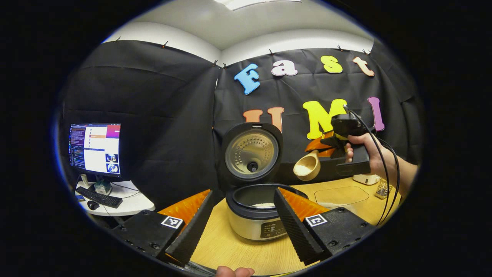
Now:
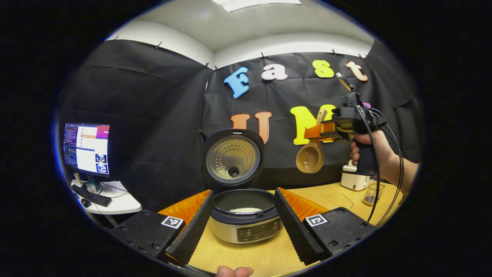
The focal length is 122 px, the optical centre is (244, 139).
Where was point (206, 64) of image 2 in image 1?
[215, 62]
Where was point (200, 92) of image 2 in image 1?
[210, 89]
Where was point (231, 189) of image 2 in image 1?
[250, 184]
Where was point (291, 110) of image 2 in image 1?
[303, 105]
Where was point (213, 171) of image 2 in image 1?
[232, 166]
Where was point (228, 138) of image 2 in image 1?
[247, 132]
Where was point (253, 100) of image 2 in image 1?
[265, 96]
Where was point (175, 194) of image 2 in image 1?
[188, 192]
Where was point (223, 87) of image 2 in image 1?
[233, 84]
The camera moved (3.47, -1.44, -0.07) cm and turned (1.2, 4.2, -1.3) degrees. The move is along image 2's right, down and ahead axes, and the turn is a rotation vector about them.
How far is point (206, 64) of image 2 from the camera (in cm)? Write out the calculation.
Same point in image 1: (215, 62)
Lens distortion: too large to triangulate
Depth ≈ 102.4 cm
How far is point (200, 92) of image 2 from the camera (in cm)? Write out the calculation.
Same point in image 1: (210, 89)
Lens distortion: too large to triangulate
Depth ≈ 100.6 cm
